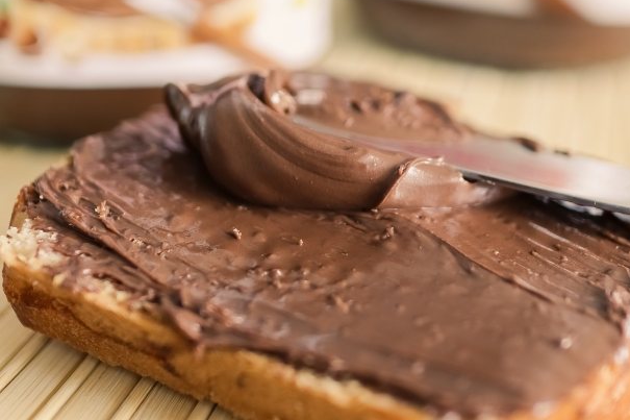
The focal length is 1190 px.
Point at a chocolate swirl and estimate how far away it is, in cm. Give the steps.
Pixel: (320, 159)
Edges: (173, 113), (504, 194)
Size in pixels = √((504 − 173)² + (194 − 113)²) = 341 px
Real size ≈ 5.5 cm
Depth = focal length × real size / size in pixels = 1190 × 5.5 / 341 = 19.2 cm
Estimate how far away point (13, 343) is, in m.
0.19
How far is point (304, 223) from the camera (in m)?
0.19
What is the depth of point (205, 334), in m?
0.17
